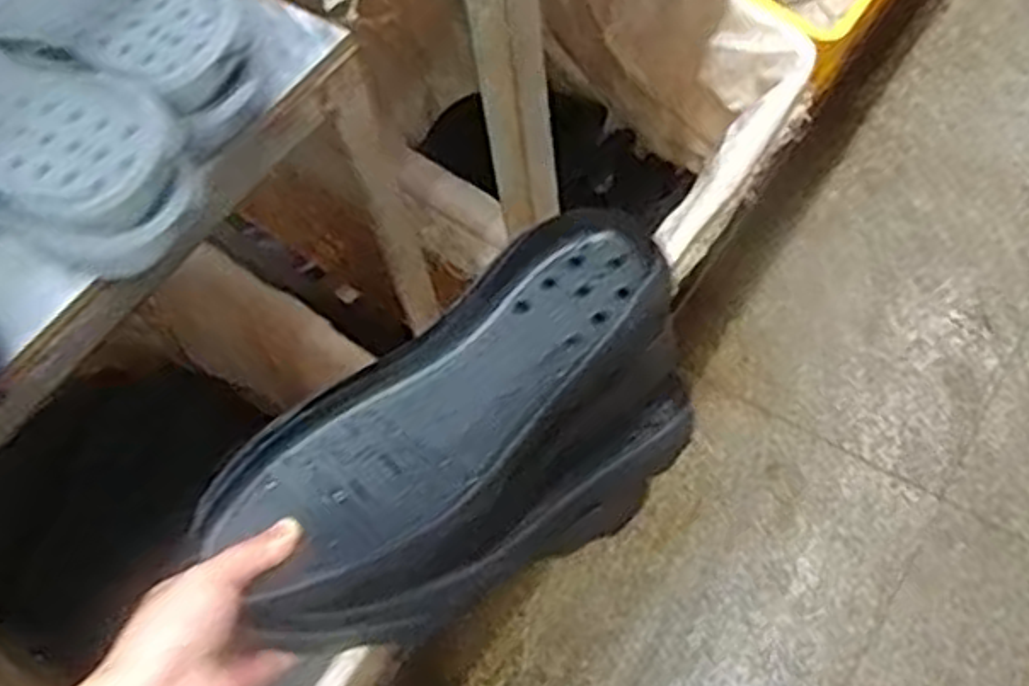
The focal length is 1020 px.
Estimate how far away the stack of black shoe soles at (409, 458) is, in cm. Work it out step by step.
Opposite edges: (245, 625), (673, 307)
True span ≈ 31.0 cm
Apparent span = sqrt((673 - 245)^2 + (625 - 307)^2) = 533 px
Depth = focal length * true span / apparent span = 1020 * 31.0 / 533 = 59.3 cm
